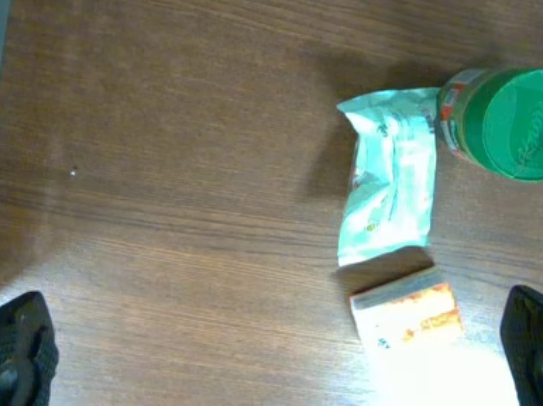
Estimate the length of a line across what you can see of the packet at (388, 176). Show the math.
Physical span ≈ 11.3 cm
Opposite edges: (387, 91), (389, 251)
Apparent span = sqrt((389 - 387)^2 + (251 - 91)^2) = 160 px
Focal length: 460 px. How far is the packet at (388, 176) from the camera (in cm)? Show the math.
Depth = focal length * physical span / apparent span = 460 * 11.3 / 160 = 32.5 cm
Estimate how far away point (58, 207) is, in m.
0.346
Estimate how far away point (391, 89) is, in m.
0.342
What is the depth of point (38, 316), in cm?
9.3
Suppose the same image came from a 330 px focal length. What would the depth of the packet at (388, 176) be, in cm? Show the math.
Depth = focal length * physical span / apparent span = 330 * 11.3 / 160 = 23.3 cm
